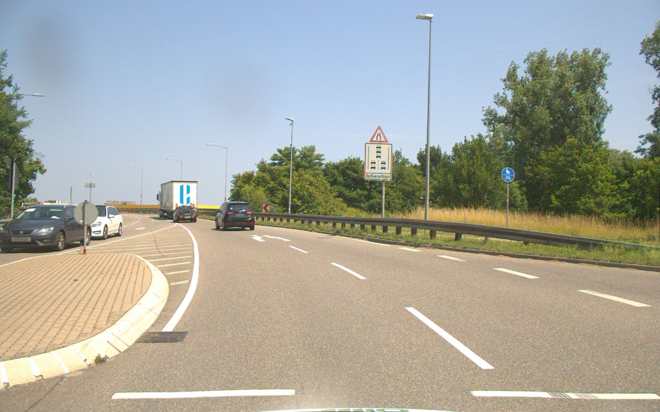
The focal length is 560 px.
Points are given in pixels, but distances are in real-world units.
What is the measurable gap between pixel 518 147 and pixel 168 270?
69365 millimetres

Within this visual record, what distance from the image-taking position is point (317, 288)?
9623 millimetres

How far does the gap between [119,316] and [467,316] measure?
4.38 meters

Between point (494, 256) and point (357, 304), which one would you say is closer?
point (357, 304)

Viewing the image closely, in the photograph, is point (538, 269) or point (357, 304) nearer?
point (357, 304)

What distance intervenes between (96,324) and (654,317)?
22.4ft

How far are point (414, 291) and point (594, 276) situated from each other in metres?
4.13

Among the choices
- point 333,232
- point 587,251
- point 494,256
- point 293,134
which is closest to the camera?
point 587,251

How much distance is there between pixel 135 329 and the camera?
20.6 feet

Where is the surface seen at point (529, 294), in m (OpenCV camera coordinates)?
(3.14, 1.41, 8.99)

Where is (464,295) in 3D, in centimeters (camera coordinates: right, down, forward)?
(207, 142, 891)

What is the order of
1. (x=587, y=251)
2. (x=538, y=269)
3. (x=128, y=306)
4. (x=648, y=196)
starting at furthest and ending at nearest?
(x=648, y=196), (x=587, y=251), (x=538, y=269), (x=128, y=306)

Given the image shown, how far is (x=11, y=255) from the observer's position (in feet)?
52.7

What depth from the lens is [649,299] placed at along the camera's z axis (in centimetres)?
839

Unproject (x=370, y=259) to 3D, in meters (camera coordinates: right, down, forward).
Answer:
(0.91, 1.38, 14.27)

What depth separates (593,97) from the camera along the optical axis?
78.9 metres

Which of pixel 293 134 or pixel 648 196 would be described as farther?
pixel 648 196

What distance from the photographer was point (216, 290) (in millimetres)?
9584

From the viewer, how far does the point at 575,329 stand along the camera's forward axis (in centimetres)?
655

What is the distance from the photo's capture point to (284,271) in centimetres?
1195

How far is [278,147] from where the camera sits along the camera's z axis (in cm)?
7205

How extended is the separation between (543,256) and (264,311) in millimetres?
8638

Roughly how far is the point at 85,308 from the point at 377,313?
3815 mm
